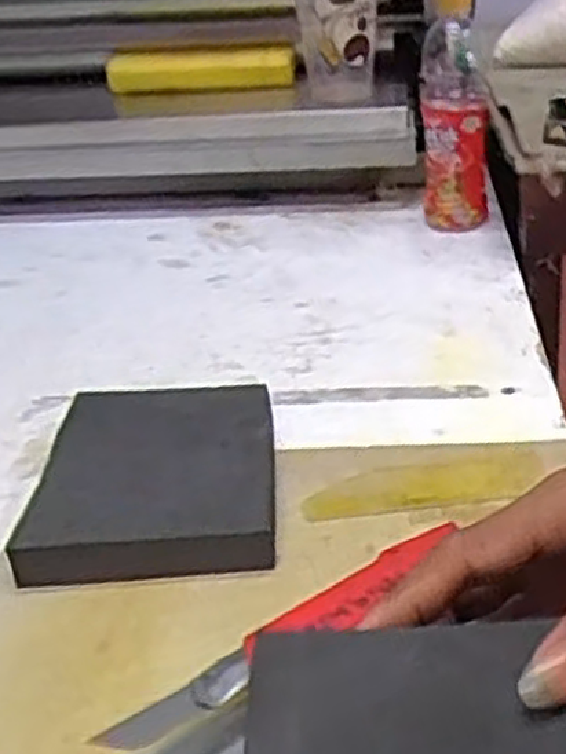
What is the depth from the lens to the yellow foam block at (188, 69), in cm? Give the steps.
Edge pixels: (106, 74), (296, 67)
True size across the line of sight ≈ 20.7 cm
Size in pixels = √((296 − 106)² + (74 − 67)²) = 190 px
Focal length ≈ 1010 px
Distance = focal length × true size / size in pixels = 1010 × 20.7 / 190 = 110.0 cm
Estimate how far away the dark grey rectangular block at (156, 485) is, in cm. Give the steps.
Edge pixels: (5, 546), (275, 546)
True size across the line of sight ≈ 13.9 cm
Size in pixels = 275 − 5 = 270 px
Distance = focal length × true size / size in pixels = 1010 × 13.9 / 270 = 52.0 cm
